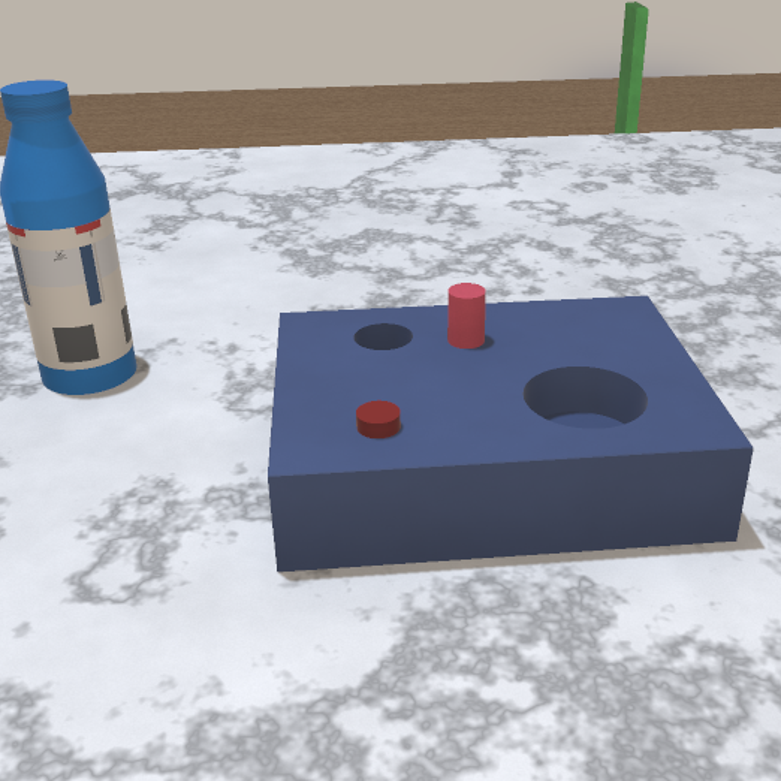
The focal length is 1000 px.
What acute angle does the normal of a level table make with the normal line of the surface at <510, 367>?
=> 0°
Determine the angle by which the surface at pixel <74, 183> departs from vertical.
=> 22°
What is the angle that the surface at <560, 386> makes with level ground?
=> 90°
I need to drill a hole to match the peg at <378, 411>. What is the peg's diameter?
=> 1.8 cm
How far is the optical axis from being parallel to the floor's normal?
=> 60°
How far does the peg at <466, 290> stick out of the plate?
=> 2.6 cm
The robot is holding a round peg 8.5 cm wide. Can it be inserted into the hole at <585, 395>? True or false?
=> false
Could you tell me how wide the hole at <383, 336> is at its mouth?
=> 2.8 cm
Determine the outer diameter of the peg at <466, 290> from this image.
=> 1.7 cm
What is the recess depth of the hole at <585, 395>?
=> 2.4 cm
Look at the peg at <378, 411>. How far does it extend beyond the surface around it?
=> 0.7 cm
